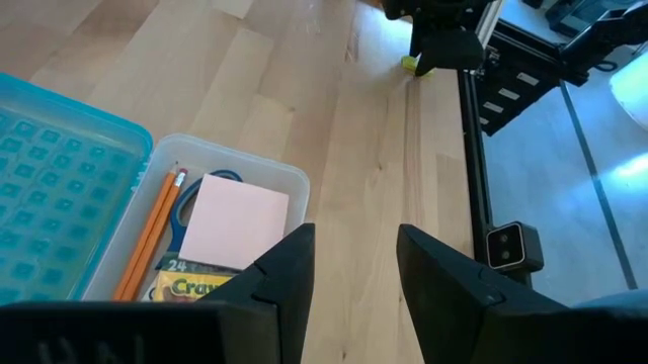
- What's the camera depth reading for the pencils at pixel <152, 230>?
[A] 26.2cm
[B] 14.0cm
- [A]
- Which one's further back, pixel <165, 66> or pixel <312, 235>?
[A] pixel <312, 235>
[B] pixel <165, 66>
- [B]
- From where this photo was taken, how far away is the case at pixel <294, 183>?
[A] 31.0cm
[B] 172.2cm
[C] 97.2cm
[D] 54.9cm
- [A]
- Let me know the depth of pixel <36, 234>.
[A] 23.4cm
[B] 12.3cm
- [A]
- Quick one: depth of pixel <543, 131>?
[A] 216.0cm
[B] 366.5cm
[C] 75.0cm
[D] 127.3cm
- [A]
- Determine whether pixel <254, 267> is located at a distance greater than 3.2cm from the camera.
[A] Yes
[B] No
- [A]
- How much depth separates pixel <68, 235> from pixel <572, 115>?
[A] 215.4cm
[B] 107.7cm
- [A]
